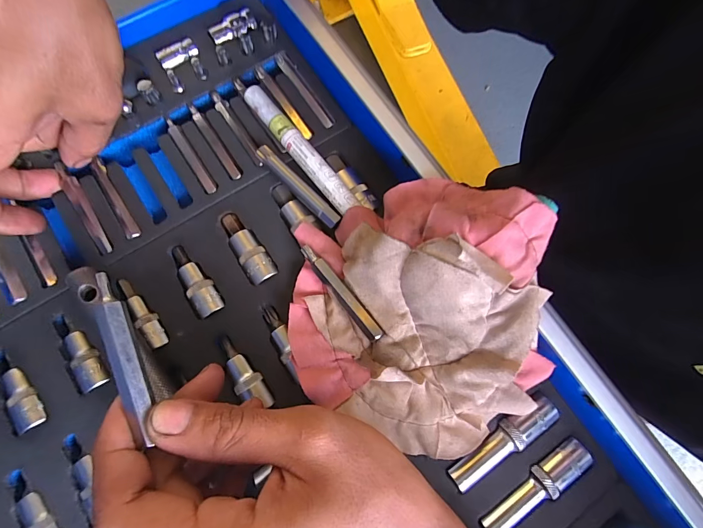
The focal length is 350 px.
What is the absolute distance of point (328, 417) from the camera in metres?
0.16

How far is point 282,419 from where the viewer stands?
151mm

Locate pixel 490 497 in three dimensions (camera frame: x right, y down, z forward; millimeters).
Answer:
(83, 139, 209)

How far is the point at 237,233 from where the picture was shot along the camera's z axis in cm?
23.7

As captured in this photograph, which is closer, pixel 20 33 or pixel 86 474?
pixel 20 33

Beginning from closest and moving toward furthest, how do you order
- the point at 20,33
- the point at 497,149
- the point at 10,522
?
the point at 20,33 < the point at 10,522 < the point at 497,149

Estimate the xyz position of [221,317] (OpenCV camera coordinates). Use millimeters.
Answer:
(-84, 34, 227)

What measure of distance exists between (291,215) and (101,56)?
13.0 centimetres

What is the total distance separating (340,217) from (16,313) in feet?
0.70

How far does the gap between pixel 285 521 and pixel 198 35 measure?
316 millimetres

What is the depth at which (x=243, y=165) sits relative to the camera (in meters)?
0.25

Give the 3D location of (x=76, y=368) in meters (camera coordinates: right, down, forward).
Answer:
(-0.168, 0.064, 0.215)

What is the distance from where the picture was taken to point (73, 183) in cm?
24.0

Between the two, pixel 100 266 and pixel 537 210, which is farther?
pixel 100 266

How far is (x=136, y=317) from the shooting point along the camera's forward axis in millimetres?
221

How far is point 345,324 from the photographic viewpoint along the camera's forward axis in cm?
22.1

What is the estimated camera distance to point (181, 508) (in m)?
0.12

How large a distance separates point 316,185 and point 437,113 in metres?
0.64

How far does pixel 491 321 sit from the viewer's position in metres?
0.20

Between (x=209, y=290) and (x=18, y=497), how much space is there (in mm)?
152

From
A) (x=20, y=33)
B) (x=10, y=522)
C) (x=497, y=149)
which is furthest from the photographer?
(x=497, y=149)

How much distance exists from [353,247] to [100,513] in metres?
0.16
